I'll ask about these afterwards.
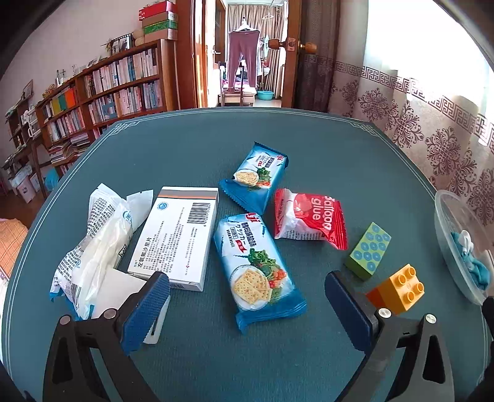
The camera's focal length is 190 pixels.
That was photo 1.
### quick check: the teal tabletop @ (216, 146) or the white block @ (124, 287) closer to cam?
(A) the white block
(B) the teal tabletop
A

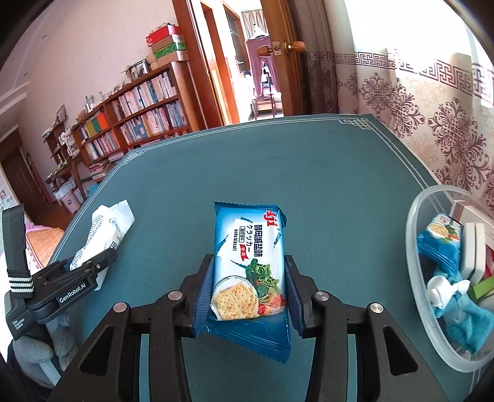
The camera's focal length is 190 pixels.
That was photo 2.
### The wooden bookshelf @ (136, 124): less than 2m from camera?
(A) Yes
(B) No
A

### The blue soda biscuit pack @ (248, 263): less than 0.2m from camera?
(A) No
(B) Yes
B

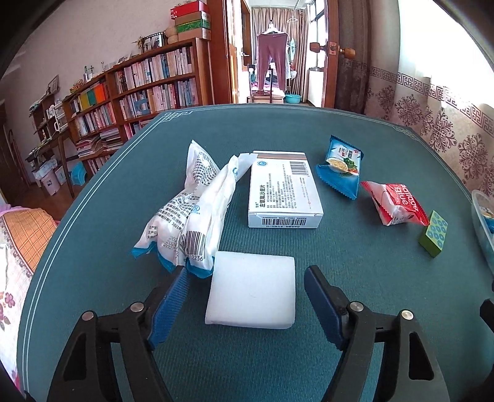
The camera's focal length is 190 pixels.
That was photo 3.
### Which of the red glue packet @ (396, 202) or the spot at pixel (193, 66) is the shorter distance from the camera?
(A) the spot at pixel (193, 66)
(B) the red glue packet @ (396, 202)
B

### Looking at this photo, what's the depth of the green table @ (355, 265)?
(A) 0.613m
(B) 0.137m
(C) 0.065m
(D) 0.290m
B

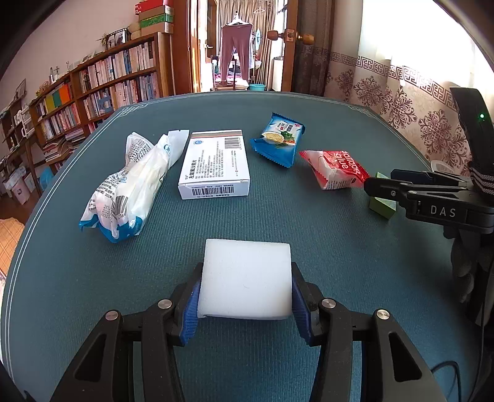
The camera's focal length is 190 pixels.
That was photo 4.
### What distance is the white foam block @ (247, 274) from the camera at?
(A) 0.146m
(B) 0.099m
B

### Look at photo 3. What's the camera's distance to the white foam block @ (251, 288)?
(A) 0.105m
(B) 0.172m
A

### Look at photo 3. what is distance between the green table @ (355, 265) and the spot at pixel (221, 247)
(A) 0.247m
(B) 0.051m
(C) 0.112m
C

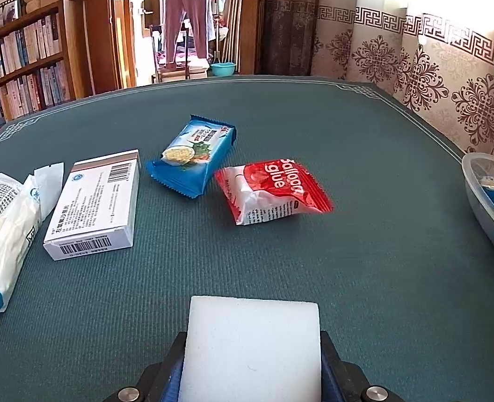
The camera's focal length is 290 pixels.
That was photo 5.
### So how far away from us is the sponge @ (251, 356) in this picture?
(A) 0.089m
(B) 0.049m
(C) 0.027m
A

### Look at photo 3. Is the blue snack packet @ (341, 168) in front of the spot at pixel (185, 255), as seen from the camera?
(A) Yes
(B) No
B

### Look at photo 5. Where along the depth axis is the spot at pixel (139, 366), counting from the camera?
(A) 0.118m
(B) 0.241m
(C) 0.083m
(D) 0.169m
A

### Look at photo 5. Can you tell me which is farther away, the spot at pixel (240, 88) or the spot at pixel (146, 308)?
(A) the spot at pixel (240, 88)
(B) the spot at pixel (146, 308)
A

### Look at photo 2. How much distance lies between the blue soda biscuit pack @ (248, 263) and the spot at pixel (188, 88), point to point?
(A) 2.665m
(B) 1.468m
B

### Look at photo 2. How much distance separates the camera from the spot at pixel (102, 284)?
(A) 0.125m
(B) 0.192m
B

